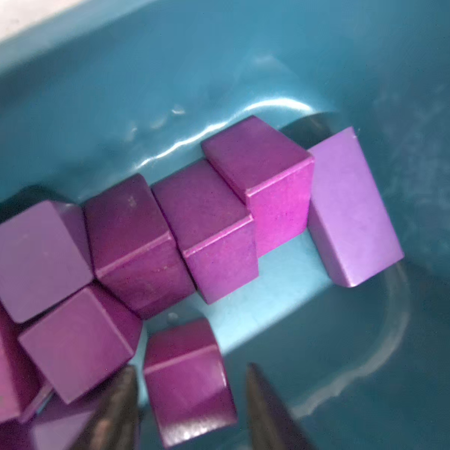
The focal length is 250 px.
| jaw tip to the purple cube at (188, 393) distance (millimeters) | 7 |
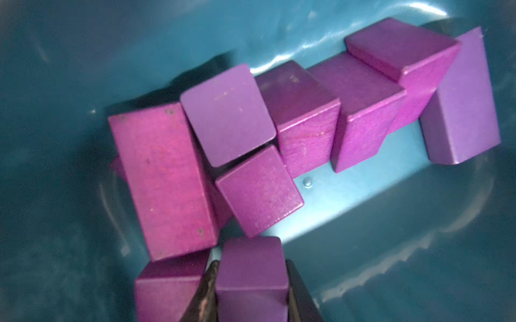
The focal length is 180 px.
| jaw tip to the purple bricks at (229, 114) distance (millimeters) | 74 |
